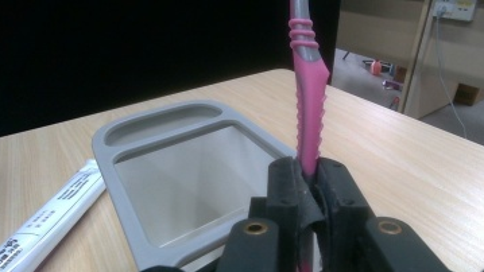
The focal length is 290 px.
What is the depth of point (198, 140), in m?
0.167
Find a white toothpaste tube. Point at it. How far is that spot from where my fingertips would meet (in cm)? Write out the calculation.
Where the fingertips would meet: at (300, 178), depth ≈ 11.2 cm
White toothpaste tube: at (38, 222), depth ≈ 22.4 cm
Forward = object depth − fingertip depth = 22.4 − 11.2 = 11.2 cm
Right of the fingertips ≈ -19.3 cm
Down from the fingertips ≈ 4.1 cm
Distance = √(forward² + right² + down²) = √(11.2² + (-19.3)² + 4.1²) = 22.7 cm
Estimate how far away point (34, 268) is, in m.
0.205
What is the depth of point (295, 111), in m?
0.435
